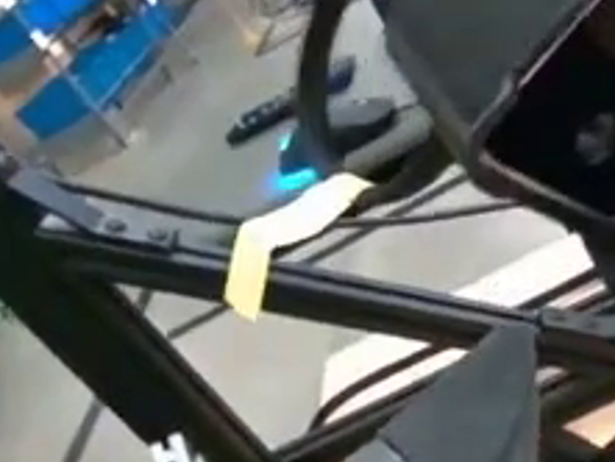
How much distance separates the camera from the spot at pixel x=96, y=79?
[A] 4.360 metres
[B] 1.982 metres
A
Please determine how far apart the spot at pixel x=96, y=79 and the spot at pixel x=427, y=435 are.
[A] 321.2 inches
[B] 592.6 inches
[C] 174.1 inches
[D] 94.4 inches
C
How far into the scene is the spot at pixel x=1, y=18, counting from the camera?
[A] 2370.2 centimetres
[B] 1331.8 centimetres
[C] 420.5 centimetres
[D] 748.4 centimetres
C
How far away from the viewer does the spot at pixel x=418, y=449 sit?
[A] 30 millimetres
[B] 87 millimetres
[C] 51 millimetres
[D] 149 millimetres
B
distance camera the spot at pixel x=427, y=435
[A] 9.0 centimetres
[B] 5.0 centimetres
A
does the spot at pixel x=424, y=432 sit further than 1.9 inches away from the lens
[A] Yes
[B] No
A
